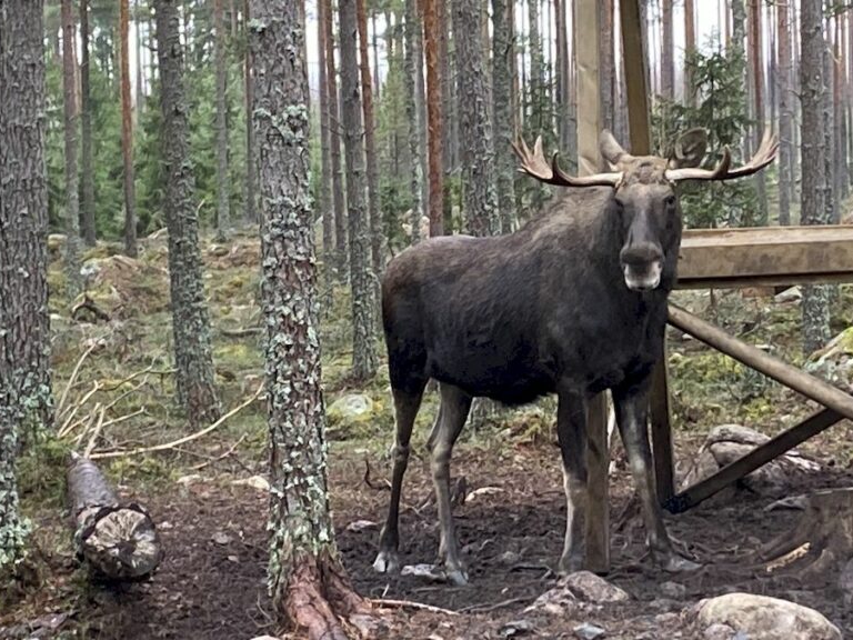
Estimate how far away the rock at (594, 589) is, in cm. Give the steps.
Endpoints: (567, 575), (622, 602)
Actual span ≈ 33.2 cm
Apparent span = sqrt((622 - 567)^2 + (602 - 575)^2) = 61 px
Focal length ≈ 1200 px
Depth = focal length * actual span / apparent span = 1200 * 33.2 / 61 = 653.1 cm
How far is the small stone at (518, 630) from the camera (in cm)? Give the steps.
Endpoints: (499, 634), (533, 623)
Actual span ≈ 17.1 cm
Apparent span = sqrt((533 - 499)^2 + (634 - 623)^2) = 36 px
Depth = focal length * actual span / apparent span = 1200 * 17.1 / 36 = 570.0 cm
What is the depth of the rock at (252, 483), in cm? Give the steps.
Endpoints: (232, 481), (269, 490)
Actual span ≈ 33.9 cm
Apparent span = sqrt((269 - 232)^2 + (490 - 481)^2) = 38 px
Depth = focal length * actual span / apparent span = 1200 * 33.9 / 38 = 1070.5 cm
